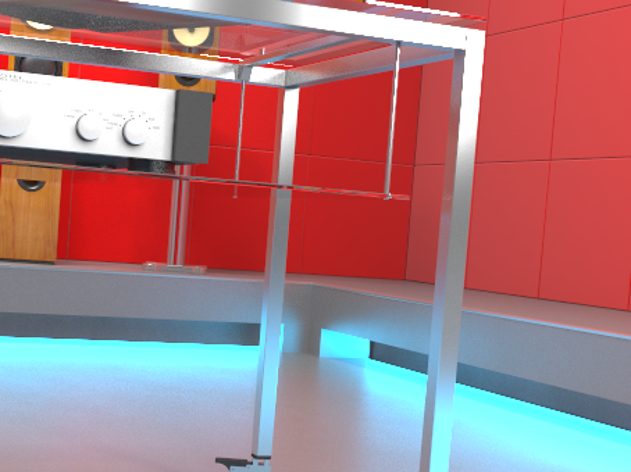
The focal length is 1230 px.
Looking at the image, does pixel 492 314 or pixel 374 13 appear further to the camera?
pixel 492 314

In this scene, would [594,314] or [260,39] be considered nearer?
[260,39]

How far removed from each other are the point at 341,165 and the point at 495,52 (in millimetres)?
815

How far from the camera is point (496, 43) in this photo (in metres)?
4.88

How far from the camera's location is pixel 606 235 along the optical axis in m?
4.17

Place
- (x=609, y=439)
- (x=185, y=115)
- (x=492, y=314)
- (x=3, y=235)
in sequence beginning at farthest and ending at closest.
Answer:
(x=3, y=235)
(x=492, y=314)
(x=609, y=439)
(x=185, y=115)

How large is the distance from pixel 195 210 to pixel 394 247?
93 centimetres

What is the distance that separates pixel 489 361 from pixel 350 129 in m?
2.15

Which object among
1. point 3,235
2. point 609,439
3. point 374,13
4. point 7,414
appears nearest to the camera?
point 374,13

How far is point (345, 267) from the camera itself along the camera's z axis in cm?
529

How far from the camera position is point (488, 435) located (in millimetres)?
2808

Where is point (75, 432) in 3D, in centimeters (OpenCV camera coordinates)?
(-47, 39, 240)

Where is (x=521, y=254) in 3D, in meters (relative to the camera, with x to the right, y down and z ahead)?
(0.76, 0.07, 4.61)

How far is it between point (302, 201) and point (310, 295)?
0.91m

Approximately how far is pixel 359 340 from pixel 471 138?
116 inches

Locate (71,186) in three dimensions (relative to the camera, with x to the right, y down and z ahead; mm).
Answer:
(-952, -193, 4781)

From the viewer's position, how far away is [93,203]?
190 inches

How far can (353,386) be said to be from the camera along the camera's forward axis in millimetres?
3507

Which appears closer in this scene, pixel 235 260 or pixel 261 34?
pixel 261 34

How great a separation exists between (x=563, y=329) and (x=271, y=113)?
2.36 m

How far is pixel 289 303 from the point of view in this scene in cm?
432

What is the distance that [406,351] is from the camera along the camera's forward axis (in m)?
4.12

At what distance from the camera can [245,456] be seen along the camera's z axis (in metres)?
2.30
